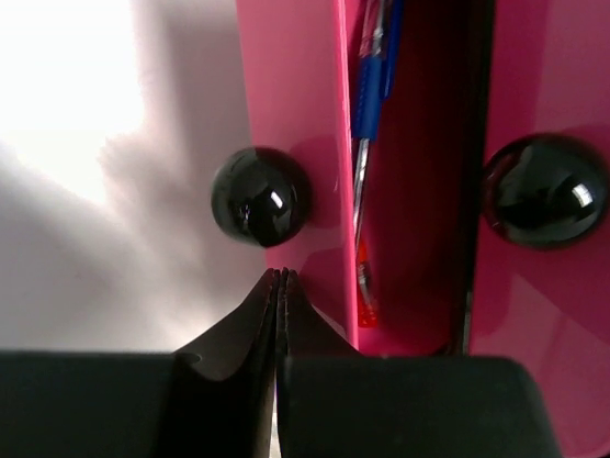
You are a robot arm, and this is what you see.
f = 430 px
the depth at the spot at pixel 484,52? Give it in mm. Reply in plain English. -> The spot at pixel 484,52 is at a depth of 120 millimeters.
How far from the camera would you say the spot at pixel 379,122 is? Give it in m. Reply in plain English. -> Relative to the camera, the spot at pixel 379,122 sits at a depth of 0.183 meters.
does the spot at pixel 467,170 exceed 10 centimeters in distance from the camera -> yep
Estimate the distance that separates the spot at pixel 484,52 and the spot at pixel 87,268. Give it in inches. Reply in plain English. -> The 3D distance between the spot at pixel 484,52 and the spot at pixel 87,268 comes to 7.1 inches.
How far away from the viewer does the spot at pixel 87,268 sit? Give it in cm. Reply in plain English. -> The range from the camera to the spot at pixel 87,268 is 19.5 centimeters.
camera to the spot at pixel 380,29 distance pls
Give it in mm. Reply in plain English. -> The spot at pixel 380,29 appears at a camera distance of 161 millimeters.
